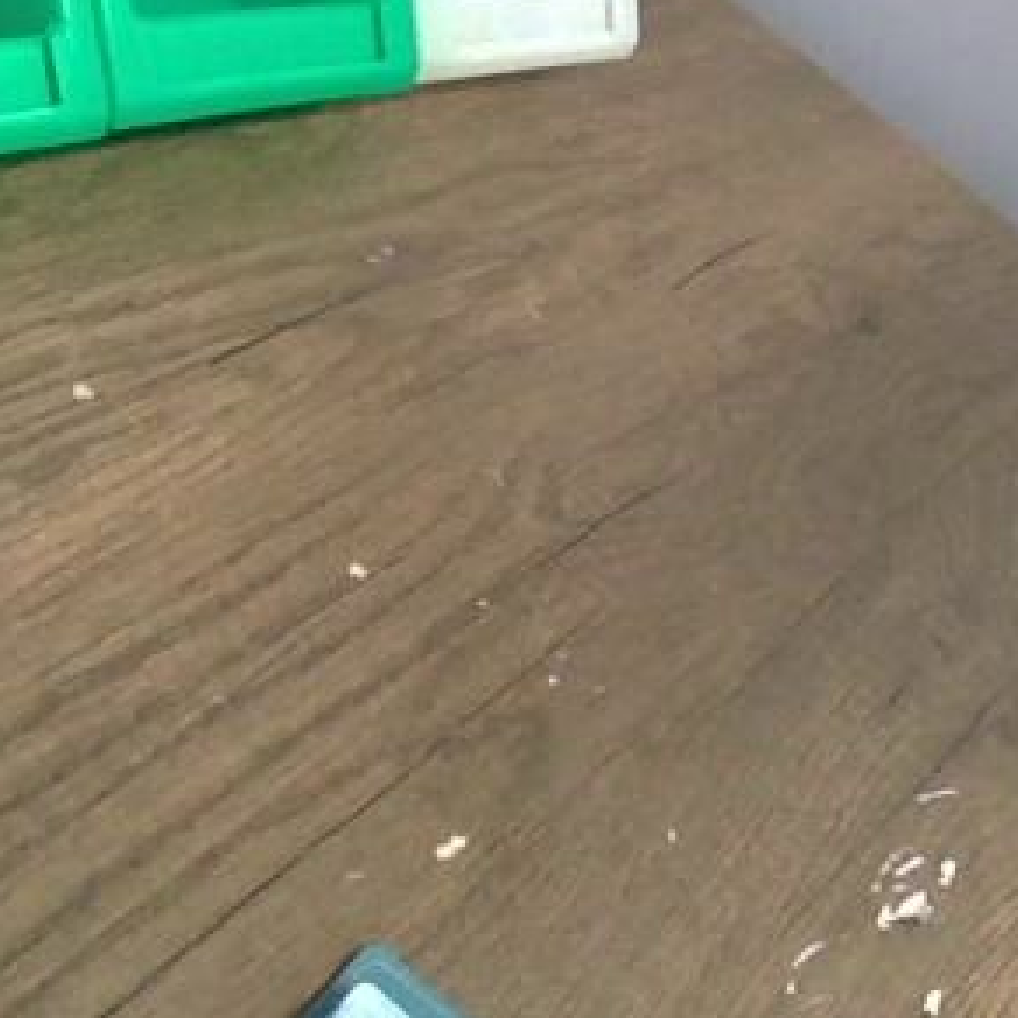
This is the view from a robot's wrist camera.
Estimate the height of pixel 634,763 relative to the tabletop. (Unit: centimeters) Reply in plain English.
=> Its height is 0.0 cm.
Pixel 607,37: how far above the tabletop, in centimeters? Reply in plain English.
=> Its height is 3.1 cm.
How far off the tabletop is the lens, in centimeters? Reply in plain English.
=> It's 26.6 cm up.
